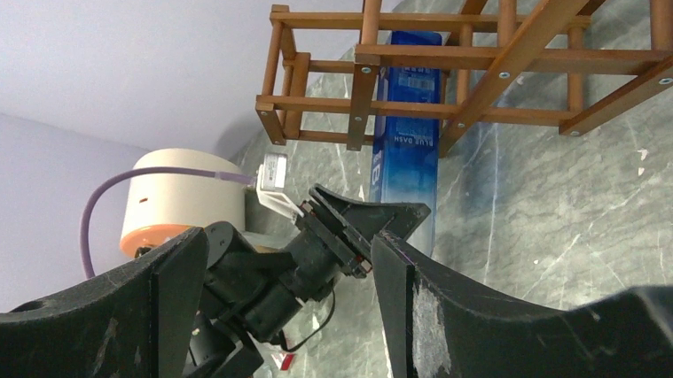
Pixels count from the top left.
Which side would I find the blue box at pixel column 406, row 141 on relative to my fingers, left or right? Right.
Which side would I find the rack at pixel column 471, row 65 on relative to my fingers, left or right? Right.
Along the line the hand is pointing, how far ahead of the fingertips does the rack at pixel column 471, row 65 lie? Approx. 18.5 centimetres.
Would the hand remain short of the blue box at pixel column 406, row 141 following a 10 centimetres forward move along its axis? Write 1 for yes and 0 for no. 1
